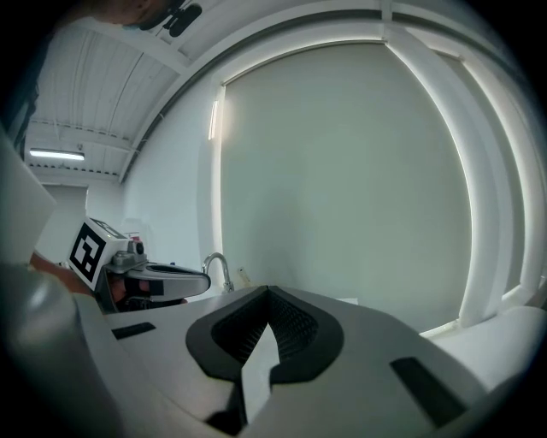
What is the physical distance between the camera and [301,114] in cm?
58.9

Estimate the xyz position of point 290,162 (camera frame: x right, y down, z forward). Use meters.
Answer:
(0.088, -0.294, 0.613)

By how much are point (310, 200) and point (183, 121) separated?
1.287m

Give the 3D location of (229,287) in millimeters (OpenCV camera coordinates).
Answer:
(-182, 279, 495)

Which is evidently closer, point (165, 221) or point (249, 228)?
point (249, 228)

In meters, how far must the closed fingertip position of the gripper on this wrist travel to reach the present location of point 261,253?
0.570

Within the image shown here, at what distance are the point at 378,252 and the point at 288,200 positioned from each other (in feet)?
1.542

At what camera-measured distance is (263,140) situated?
673 mm

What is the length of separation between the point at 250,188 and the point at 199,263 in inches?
20.45

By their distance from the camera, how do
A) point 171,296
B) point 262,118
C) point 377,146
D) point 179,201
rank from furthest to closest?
1. point 179,201
2. point 262,118
3. point 377,146
4. point 171,296

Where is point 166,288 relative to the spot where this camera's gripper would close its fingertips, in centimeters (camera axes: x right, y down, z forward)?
(-10.9, 2.1, 0.1)

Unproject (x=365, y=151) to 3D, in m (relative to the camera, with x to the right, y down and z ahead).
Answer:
(0.424, -0.315, 0.476)

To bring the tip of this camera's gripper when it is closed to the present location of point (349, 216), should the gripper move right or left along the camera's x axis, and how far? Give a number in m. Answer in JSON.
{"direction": "right", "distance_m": 0.339}

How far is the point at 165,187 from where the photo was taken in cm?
87.1

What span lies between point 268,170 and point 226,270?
0.526 meters

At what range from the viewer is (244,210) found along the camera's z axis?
27.84 inches

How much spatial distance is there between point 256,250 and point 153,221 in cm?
107.8

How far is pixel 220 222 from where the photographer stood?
2.536ft

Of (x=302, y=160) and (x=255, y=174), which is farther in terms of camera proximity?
(x=255, y=174)

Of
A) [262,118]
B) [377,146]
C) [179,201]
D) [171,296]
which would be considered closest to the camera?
[171,296]

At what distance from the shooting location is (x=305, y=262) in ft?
1.889

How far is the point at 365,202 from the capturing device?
1.583 ft

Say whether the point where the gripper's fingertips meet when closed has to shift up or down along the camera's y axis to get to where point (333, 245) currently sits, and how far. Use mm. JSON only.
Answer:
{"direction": "down", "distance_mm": 58}

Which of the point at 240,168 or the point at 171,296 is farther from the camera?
the point at 240,168

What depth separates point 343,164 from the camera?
1.698 ft

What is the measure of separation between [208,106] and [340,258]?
1314 mm

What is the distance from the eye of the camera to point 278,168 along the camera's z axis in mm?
637
